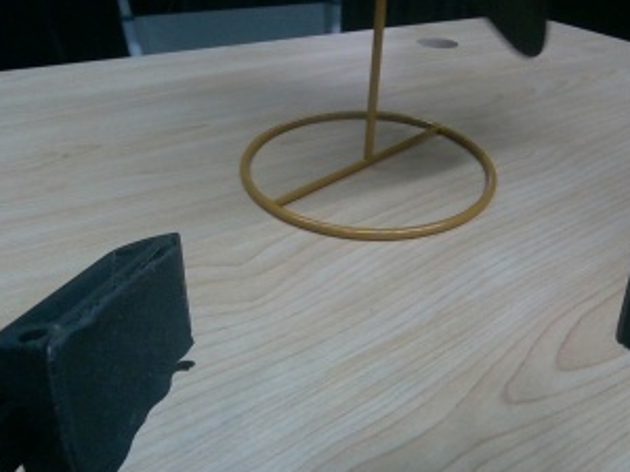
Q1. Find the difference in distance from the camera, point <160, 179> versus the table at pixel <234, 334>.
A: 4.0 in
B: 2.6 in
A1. A

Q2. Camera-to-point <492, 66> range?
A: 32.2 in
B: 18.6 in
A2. B

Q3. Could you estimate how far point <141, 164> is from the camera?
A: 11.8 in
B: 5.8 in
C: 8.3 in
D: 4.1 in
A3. A

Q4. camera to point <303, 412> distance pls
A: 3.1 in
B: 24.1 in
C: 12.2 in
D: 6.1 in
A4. D

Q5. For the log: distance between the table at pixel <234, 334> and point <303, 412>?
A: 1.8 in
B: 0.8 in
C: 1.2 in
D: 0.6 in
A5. A

